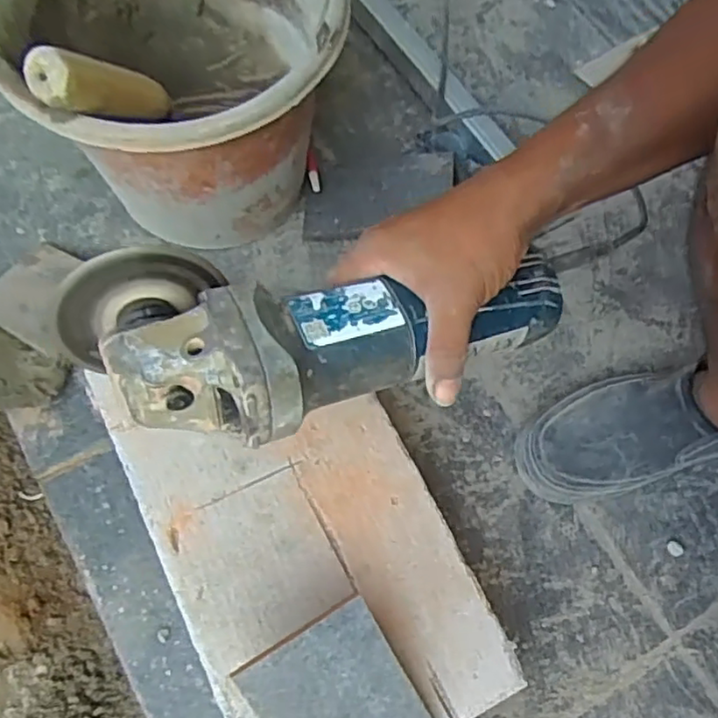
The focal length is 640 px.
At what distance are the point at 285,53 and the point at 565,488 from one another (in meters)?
0.51

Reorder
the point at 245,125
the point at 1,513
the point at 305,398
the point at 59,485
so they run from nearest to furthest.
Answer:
the point at 305,398, the point at 245,125, the point at 59,485, the point at 1,513

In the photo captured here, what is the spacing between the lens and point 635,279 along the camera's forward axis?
0.68 m

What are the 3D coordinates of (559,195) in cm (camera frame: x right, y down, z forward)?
(10.9, -8.6, 35.1)

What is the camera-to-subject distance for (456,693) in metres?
0.42

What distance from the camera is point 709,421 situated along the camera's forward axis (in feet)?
1.67

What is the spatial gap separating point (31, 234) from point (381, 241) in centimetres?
48.8

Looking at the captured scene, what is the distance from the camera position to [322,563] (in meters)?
0.46

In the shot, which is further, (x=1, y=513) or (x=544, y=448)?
(x=1, y=513)

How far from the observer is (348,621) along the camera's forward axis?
1.244 feet

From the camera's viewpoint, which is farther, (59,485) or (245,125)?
(59,485)

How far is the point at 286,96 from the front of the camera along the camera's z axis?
521mm

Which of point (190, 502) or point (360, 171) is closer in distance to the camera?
point (190, 502)

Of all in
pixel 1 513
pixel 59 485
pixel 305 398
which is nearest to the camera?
pixel 305 398

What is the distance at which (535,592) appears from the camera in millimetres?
521

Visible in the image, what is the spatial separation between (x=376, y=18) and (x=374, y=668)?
706 millimetres

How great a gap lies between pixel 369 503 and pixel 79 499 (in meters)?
0.26

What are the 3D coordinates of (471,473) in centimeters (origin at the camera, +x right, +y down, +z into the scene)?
(10.5, 10.7, 57.2)

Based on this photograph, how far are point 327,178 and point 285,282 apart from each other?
12.4 cm

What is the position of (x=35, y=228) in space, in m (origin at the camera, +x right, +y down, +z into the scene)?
(-0.327, -0.126, 0.709)

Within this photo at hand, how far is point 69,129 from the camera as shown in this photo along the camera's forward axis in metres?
0.51

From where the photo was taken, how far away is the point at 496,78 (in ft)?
2.66

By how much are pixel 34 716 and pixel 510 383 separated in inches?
21.03
